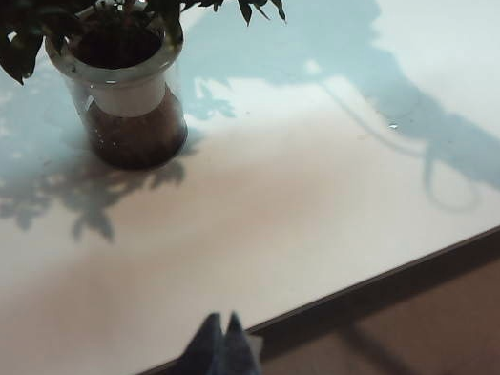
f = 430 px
<question>Say how far the tool tip is from the plant.
A) 0.960 m B) 0.230 m C) 0.470 m</question>
<answer>B</answer>
